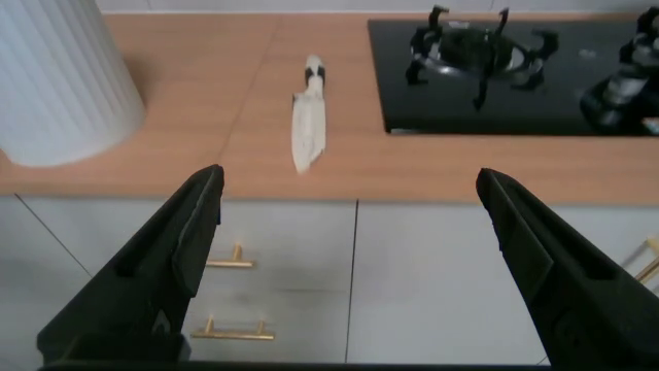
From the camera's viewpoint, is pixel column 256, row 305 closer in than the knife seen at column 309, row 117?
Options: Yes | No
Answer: No
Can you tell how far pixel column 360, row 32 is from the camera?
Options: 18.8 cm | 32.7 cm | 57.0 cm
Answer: 57.0 cm
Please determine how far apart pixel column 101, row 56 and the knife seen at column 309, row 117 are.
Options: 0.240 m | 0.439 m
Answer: 0.240 m
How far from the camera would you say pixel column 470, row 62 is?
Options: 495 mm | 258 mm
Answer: 495 mm
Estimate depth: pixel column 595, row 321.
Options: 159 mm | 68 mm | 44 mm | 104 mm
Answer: 68 mm
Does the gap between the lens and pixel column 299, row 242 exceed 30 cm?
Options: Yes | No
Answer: Yes
